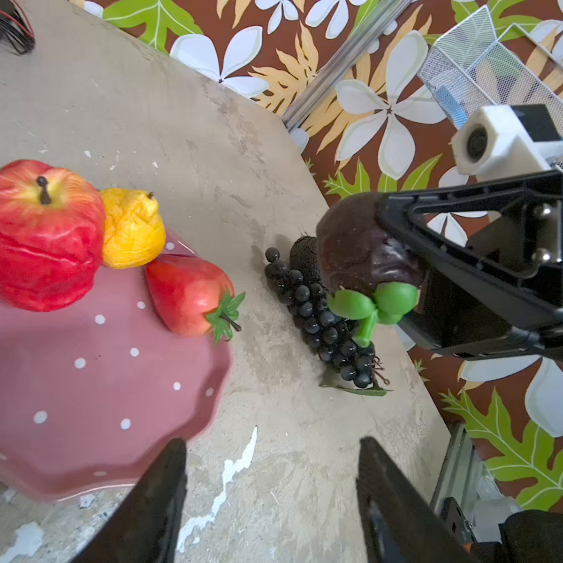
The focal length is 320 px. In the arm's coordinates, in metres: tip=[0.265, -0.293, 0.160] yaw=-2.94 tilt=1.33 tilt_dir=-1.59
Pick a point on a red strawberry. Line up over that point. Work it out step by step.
Red strawberry: pixel (192, 290)
Going straight down, the gripper lands at: (90, 524)
Gap right in the picture ~ 0.001 m
Gap up in the picture ~ 0.122 m
Picture right, in the arm's axes = (cos(yaw), sin(yaw)) = (cos(-2.94), sin(-2.94)) = (-0.980, -0.200)
Picture up, in the arm's axes = (-sin(yaw), cos(yaw)) = (0.200, -0.980)
Move = gap right * picture right + gap up * picture up = 0.001 * (-0.980, -0.200) + 0.122 * (0.200, -0.980) = (0.023, -0.120) m
Target = tip + move = (0.265, -0.293) + (0.023, -0.120) = (0.288, -0.413) m
Length of the move = sqrt(0.023**2 + (-0.120)**2) = 0.122 m
Lined up before moving (within 0.02 m)? 0.122 >= 0.02, so no
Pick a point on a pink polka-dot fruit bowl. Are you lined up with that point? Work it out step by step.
Pink polka-dot fruit bowl: pixel (54, 399)
Going straight down, the gripper lands at: (90, 524)
Gap right in the picture ~ -0.044 m
Gap up in the picture ~ 0.049 m
Picture right, in the arm's axes = (cos(yaw), sin(yaw)) = (cos(-2.94), sin(-2.94)) = (-0.980, -0.200)
Picture up, in the arm's axes = (-sin(yaw), cos(yaw)) = (0.200, -0.980)
Move = gap right * picture right + gap up * picture up = -0.044 * (-0.980, -0.200) + 0.049 * (0.200, -0.980) = (0.053, -0.039) m
Target = tip + move = (0.265, -0.293) + (0.053, -0.039) = (0.318, -0.332) m
Length of the move = sqrt(0.053**2 + (-0.039)**2) = 0.066 m
Lined up (within 0.02 m)? 0.066 >= 0.02, so no
